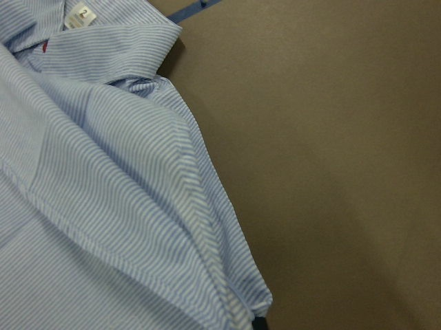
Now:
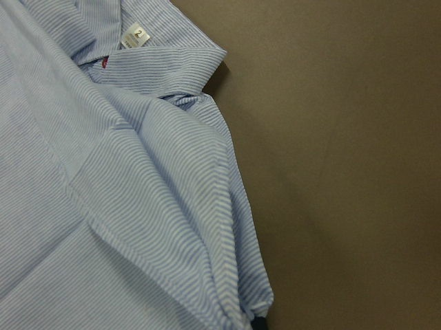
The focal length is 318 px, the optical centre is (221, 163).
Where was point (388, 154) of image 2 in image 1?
out of view
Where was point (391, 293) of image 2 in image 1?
out of view
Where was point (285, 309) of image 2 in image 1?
out of view
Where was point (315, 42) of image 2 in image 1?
[389, 98]
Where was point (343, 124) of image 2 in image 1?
[426, 208]
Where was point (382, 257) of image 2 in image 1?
out of view
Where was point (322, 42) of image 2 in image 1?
[399, 98]
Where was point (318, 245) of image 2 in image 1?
out of view
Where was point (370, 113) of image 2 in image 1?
out of view
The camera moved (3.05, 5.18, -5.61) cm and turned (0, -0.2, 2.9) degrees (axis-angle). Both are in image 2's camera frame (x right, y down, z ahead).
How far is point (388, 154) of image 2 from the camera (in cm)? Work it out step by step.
Match in image 1: out of view, so can't triangulate
Depth: about 23.7 cm
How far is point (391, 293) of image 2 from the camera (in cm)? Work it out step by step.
Match in image 1: out of view, so can't triangulate
Depth: about 21.9 cm
